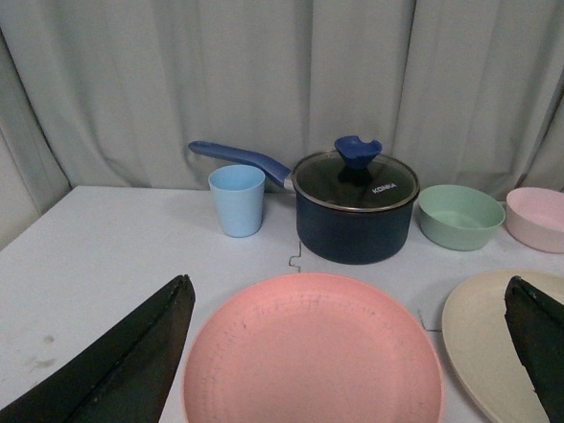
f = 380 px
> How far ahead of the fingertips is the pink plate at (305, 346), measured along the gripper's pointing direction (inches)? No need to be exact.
approx. 7 inches
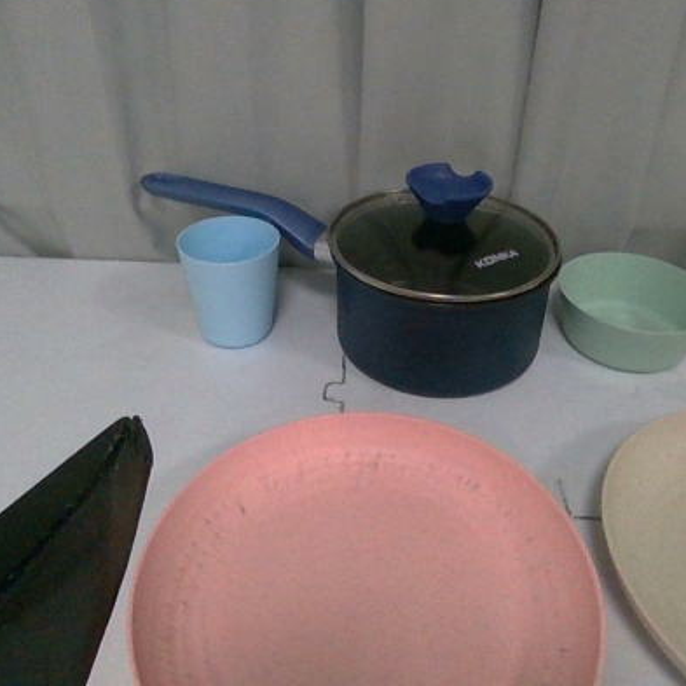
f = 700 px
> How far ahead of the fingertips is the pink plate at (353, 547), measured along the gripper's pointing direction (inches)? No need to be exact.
approx. 7 inches
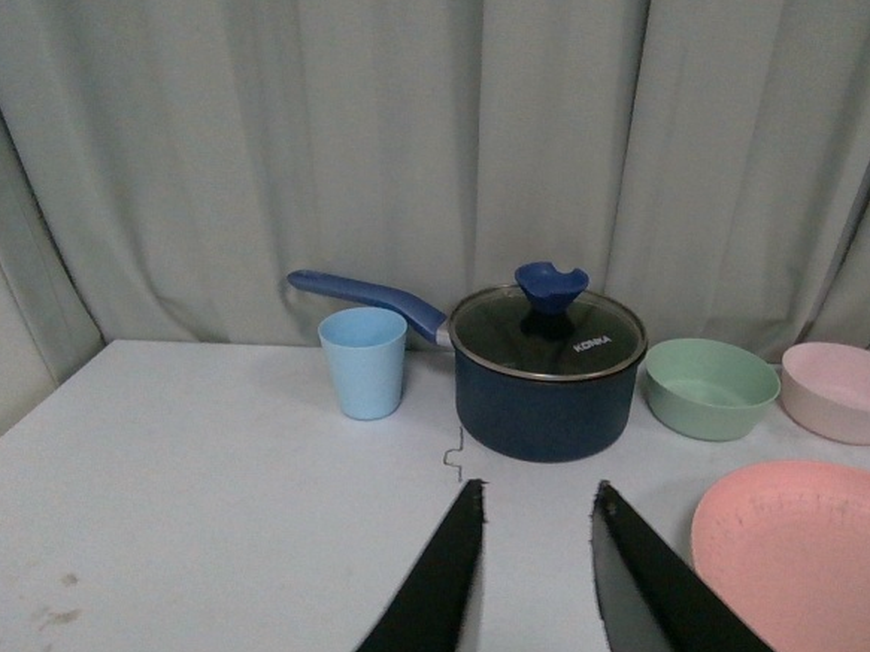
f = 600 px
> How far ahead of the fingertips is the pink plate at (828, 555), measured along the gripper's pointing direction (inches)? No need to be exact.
approx. 8 inches
